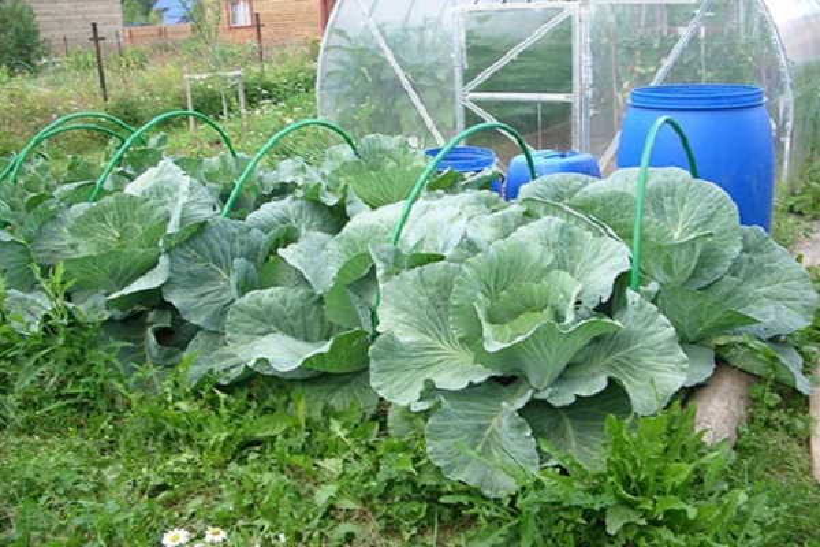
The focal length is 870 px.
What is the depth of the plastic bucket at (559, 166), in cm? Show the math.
Endpoints: (504, 183), (597, 160)
Physical span ≈ 38.1 cm
Span in pixels = √((597 - 504)² + (183 - 160)²) = 96 px
Distance = focal length · physical span / span in pixels = 870 · 38.1 / 96 = 345.3 cm
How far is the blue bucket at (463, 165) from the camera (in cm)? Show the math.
Endpoints: (425, 152), (501, 179)
Physical span ≈ 35.9 cm
Span in pixels = √((501 - 425)² + (179 - 152)²) = 81 px
Distance = focal length · physical span / span in pixels = 870 · 35.9 / 81 = 385.6 cm
